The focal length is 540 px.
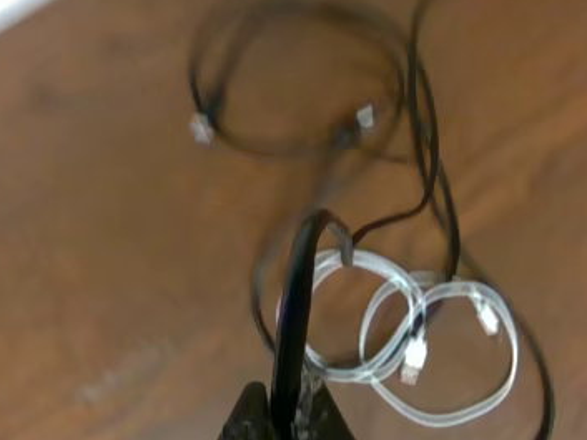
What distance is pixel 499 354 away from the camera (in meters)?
0.390

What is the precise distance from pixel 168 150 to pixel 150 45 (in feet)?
0.304

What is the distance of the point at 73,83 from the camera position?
0.443 meters

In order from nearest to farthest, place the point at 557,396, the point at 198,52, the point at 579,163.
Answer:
the point at 557,396, the point at 579,163, the point at 198,52

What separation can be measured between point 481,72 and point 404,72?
0.192 feet

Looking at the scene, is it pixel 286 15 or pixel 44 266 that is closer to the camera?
pixel 44 266

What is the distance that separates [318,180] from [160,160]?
0.127 m

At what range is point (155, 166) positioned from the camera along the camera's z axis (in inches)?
16.80

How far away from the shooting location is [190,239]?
0.415m

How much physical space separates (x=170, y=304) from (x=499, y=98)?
29.8 cm

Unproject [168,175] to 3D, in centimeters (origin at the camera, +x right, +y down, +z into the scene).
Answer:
(-9.9, -3.5, 42.5)

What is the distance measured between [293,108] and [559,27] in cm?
21.7

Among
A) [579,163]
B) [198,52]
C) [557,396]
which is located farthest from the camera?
[198,52]

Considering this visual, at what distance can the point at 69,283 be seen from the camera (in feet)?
1.355

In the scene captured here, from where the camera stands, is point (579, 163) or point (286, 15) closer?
point (579, 163)

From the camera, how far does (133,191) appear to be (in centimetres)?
42.4

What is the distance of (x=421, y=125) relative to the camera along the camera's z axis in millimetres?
423

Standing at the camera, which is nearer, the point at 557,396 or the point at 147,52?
the point at 557,396

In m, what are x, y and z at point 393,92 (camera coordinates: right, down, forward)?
(0.077, -0.100, 0.429)

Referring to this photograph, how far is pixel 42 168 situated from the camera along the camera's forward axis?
1.413ft

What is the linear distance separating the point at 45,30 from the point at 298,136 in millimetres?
237

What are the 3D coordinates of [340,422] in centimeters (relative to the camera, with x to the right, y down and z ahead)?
(0.6, 2.8, 7.4)

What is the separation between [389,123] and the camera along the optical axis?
42.4 cm
